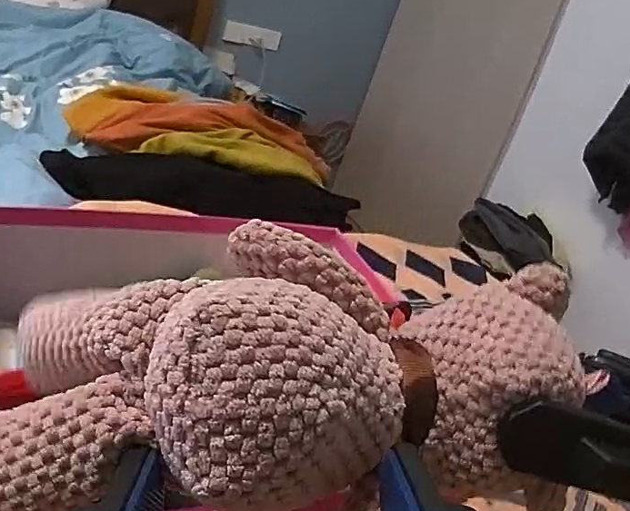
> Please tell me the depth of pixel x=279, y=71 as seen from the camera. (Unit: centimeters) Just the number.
236.2
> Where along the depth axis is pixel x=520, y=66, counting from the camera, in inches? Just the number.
72.7
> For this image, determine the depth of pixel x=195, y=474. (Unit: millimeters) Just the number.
96
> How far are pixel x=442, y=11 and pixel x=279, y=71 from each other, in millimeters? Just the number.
750
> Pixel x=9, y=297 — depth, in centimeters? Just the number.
36.0
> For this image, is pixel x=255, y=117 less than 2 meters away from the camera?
yes
